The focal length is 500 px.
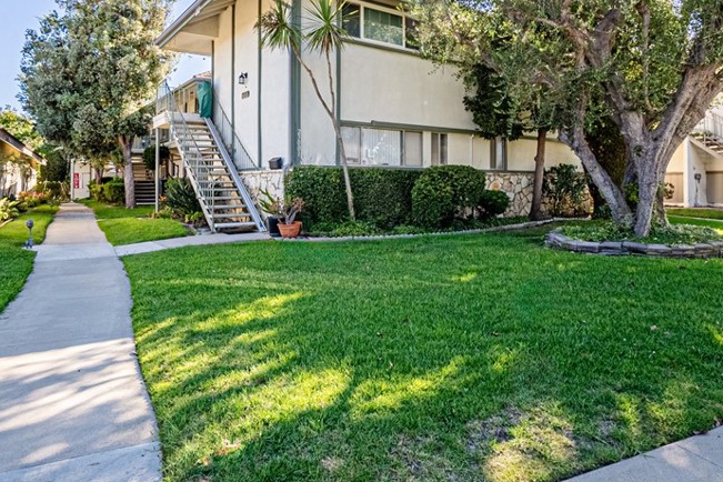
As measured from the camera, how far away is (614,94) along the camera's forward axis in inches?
341

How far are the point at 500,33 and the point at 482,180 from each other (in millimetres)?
3390

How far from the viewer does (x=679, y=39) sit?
25.2 feet

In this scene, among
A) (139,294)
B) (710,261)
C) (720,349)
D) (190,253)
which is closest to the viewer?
(720,349)

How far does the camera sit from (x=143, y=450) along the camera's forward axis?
8.95ft

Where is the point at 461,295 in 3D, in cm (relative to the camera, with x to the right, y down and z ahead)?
(110, 58, 549)

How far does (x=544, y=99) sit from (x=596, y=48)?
3.99 feet

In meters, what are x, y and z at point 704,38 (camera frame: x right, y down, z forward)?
(5.23, -3.09, 7.16)

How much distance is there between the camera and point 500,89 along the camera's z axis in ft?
37.1

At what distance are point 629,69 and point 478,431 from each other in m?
8.67

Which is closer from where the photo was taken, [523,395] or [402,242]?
[523,395]

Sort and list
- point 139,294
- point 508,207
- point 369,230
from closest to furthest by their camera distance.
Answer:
point 139,294 → point 369,230 → point 508,207

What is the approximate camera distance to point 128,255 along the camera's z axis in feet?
29.0

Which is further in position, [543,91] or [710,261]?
[543,91]

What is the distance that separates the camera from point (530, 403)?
3.09 metres

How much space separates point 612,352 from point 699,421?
3.01 feet

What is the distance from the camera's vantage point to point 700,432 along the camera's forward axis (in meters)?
2.86

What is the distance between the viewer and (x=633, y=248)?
817 cm

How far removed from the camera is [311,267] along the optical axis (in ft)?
24.0

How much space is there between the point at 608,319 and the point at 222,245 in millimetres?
6876

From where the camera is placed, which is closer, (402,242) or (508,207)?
(402,242)

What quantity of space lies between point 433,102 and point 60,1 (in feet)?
55.2

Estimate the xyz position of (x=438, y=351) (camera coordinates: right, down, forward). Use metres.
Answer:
(0.59, 0.82, 3.88)
